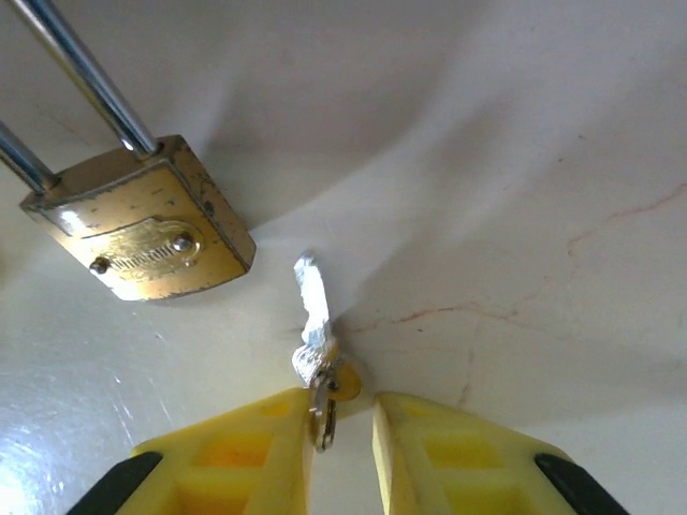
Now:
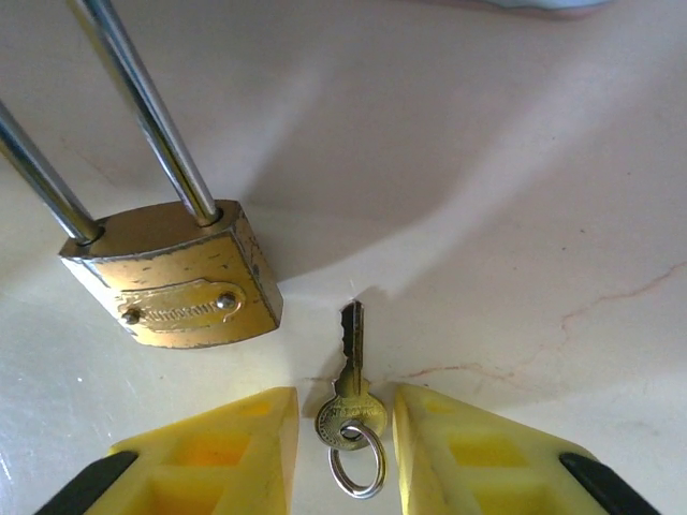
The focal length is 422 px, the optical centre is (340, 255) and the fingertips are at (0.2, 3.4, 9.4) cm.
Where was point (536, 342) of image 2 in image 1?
[540, 274]
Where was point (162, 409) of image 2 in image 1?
[162, 368]
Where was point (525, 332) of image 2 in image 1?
[526, 262]
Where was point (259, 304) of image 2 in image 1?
[219, 245]
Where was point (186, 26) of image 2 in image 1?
out of view
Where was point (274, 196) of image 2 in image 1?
[236, 138]
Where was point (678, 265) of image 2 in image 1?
out of view
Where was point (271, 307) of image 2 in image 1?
[235, 249]
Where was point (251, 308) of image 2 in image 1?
[212, 250]
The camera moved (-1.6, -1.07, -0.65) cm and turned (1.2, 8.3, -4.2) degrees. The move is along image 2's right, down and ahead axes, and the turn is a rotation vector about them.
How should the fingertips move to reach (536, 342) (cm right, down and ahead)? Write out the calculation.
Same point in image 1: (540, 274)
Lens distortion: small
With the camera's turn undone = (540, 274) rotated by (-1.2, -8.3, 4.2) degrees = (468, 293)
Shift in x = 468 - 536 = -68 px
Pixels from centre = 468 - 340 = 128 px
Depth = (focal length * move right - pixels from centre * move ahead) / shift = (422 * (-1.6) - 128 * (-0.65)) / (-68) = (-675.2 - (-83.2)) / (-68) = -592 / (-68) = 8.7 cm
Right of the camera = (x - centre x) * depth / focal length = (536 - 340) * 8.7 / 422 = 4.0 cm
Down from the camera = (y - centre y) * depth / focal length = (342 - 255) * 8.7 / 422 = 1.8 cm
From the fingertips = (right, down, depth) - fingertips = (4.0, 1.8, 8.7) - (0.2, 3.4, 9.4) = (3.8, -1.6, -0.7) cm
Is that point where the fingertips would close? maybe
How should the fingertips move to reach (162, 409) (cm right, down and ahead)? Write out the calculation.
Same point in image 1: (162, 368)
Lens distortion: small
With the camera's turn undone = (162, 368) rotated by (-1.2, -8.3, 4.2) degrees = (74, 370)
Shift in x = 74 - 162 = -88 px
Pixels from centre = 74 - 340 = -266 px
Depth = (focal length * move right - pixels from centre * move ahead) / shift = (422 * (-1.6) - (-266) * (-0.65)) / (-88) = (-675.2 - 172.9) / (-88) = -848.1 / (-88) = 9.6 cm
Right of the camera = (x - centre x) * depth / focal length = (162 - 340) * 9.6 / 422 = -4.0 cm
Down from the camera = (y - centre y) * depth / focal length = (409 - 255) * 9.6 / 422 = 3.5 cm
From the fingertips = (right, down, depth) - fingertips = (-4.0, 3.5, 9.6) - (0.2, 3.4, 9.4) = (-4.2, 0.1, 0.2) cm
Is that point where the fingertips would close? maybe
